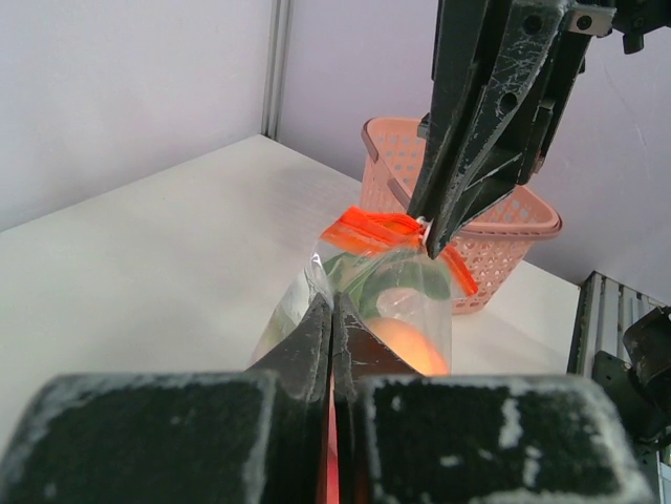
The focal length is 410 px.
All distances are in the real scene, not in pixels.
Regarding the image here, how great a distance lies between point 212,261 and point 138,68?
0.317 metres

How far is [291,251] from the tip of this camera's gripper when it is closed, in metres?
0.470

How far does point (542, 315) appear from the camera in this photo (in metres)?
0.613

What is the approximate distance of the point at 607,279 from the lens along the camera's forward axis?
2.344 feet

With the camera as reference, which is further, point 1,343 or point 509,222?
point 509,222

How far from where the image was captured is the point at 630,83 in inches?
22.83

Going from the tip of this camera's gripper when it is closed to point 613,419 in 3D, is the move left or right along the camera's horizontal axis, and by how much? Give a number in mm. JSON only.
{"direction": "right", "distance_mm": 24}

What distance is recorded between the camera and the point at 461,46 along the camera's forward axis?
19.4 centimetres

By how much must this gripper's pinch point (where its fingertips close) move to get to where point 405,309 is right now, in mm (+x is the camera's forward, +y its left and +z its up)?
(47, -34, -8)

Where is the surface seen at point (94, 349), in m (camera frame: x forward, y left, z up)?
(0.426, 0.257, -0.102)

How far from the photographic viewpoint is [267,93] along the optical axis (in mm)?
883

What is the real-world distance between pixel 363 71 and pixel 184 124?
34.7 cm

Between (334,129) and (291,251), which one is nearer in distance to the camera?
(291,251)

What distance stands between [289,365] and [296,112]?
34.66 inches

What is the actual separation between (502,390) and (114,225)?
2.114 ft

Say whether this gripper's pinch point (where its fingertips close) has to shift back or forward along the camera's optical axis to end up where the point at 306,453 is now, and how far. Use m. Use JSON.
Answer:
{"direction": "back", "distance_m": 0.095}

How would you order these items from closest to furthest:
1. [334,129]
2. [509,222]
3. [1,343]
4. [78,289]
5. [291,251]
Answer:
[1,343], [78,289], [509,222], [291,251], [334,129]

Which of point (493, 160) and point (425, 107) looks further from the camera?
point (425, 107)

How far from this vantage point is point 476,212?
0.226m

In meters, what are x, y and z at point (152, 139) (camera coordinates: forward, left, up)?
(0.686, 0.315, 0.192)

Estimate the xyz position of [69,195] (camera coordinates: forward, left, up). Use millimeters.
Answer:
(603, 402, 85)

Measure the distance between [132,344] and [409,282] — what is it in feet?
1.189

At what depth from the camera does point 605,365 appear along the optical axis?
543 millimetres

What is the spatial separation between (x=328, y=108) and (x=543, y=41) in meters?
0.716

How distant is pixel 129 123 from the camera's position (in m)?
0.635

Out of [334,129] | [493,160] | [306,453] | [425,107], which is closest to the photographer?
[306,453]

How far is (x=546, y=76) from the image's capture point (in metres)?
0.191
